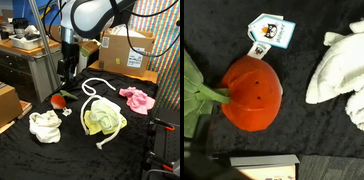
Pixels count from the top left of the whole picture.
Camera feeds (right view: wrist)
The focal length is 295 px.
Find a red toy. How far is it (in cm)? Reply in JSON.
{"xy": [249, 94], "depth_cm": 31.6}
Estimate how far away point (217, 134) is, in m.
0.42
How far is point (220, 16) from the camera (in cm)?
34.4
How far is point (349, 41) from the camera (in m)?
0.33
